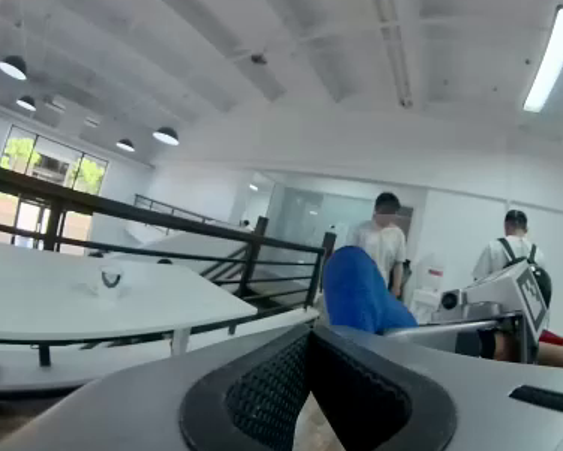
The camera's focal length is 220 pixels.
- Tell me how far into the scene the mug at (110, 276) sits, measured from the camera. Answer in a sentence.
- It's 0.62 m away.
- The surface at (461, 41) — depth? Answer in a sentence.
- I'd say 1.64 m.
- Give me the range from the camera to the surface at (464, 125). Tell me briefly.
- Around 2.53 m.
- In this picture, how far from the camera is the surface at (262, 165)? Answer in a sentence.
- It's roughly 4.33 m from the lens.
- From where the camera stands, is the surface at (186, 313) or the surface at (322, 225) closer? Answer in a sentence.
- The surface at (186, 313) is in front.
